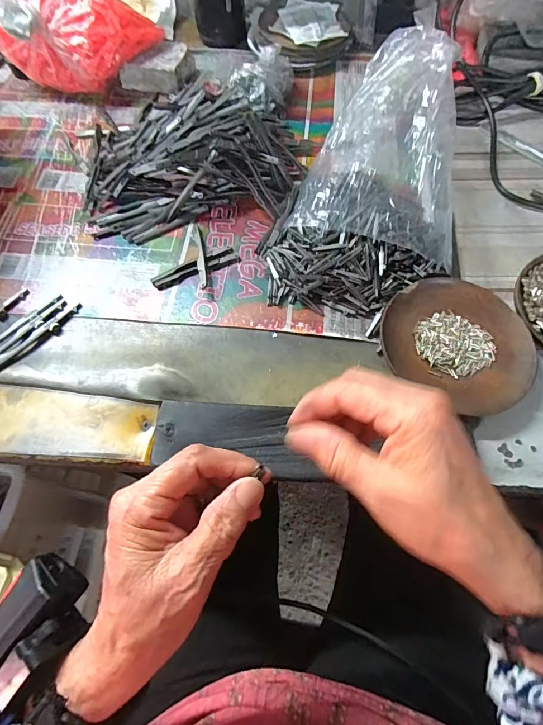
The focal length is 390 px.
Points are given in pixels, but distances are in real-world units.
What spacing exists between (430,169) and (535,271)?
0.418 ft

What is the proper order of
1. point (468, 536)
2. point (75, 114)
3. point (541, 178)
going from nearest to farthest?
1. point (468, 536)
2. point (541, 178)
3. point (75, 114)

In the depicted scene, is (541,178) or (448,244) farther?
(541,178)

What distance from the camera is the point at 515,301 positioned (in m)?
0.326

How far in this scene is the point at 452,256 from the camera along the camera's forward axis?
0.354m

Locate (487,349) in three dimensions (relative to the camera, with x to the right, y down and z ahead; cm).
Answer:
(17.0, -1.1, 30.8)

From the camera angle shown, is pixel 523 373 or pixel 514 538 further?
pixel 523 373

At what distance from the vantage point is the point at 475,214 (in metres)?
0.380

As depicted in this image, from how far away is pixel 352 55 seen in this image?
0.490m

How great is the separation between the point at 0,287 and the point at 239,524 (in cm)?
31.1

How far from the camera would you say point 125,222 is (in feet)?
1.236

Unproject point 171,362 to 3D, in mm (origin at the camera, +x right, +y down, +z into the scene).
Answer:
(-81, -1, 315)

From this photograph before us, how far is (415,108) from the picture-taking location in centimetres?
34.1

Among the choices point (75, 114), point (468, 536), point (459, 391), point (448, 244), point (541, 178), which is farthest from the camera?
point (75, 114)

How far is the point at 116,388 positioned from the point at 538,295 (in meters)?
0.349

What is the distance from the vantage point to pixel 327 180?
1.143 ft

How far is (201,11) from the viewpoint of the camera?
0.473 metres

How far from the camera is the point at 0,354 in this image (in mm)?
314

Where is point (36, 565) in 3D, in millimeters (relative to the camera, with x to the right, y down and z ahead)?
(-129, 111, 219)

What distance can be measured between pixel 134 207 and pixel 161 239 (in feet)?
0.163

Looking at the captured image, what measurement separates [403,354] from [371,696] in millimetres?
269

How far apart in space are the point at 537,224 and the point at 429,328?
0.177 meters
